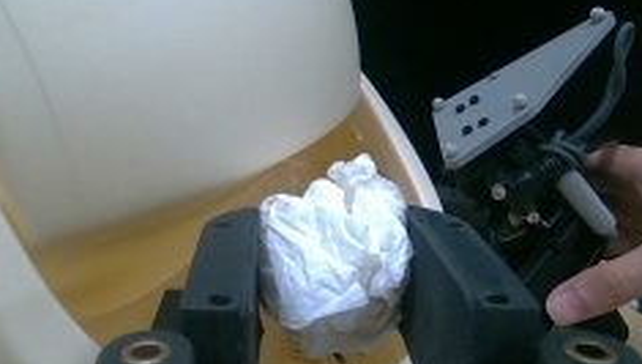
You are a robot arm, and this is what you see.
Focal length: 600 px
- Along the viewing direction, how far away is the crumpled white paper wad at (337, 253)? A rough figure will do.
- 4 in
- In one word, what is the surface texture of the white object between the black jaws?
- Crumpled
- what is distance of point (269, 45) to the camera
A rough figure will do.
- 4 in
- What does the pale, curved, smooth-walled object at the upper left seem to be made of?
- It seems to be made of plastic.
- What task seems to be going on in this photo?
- A gripper seems to be picking up or holding a white wad over a pale container.
